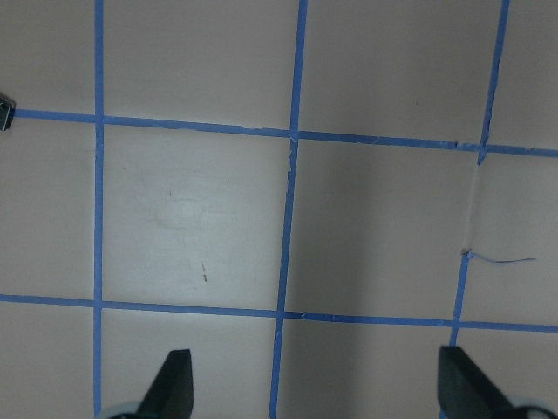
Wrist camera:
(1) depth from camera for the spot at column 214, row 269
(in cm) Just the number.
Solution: 53.1
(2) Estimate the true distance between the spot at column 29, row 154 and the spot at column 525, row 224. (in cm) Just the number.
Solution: 64.5
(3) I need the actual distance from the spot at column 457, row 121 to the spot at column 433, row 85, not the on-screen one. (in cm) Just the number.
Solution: 5.5
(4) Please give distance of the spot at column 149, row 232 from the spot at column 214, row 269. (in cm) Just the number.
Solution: 9.6
